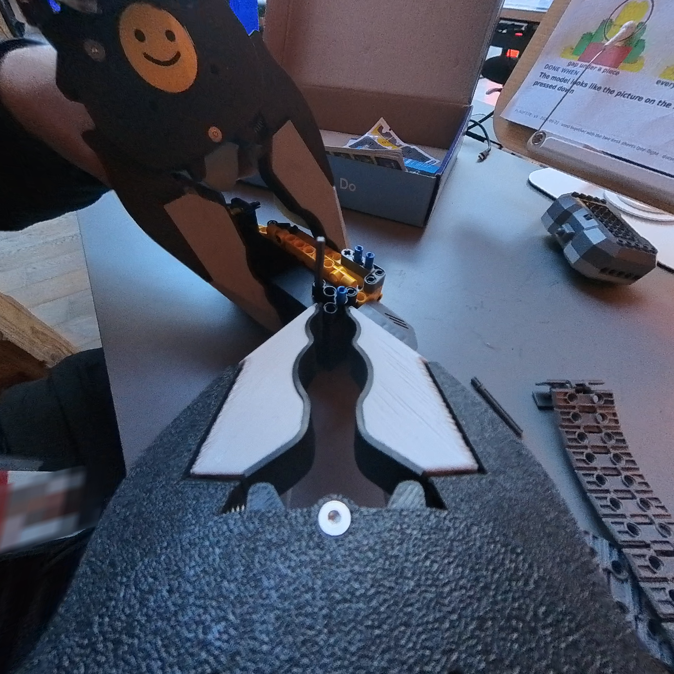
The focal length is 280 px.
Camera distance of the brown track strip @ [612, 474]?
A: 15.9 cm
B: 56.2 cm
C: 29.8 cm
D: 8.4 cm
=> A: 15.9 cm
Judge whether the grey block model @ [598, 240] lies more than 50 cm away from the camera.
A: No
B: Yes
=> A: No
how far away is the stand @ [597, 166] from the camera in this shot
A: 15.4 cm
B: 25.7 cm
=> B: 25.7 cm
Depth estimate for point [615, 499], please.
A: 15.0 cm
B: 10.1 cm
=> A: 15.0 cm
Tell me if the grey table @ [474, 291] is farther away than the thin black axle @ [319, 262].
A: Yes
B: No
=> A: Yes
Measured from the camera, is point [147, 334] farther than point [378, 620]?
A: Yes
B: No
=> A: Yes
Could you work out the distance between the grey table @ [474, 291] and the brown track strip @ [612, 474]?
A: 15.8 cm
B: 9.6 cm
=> A: 15.8 cm
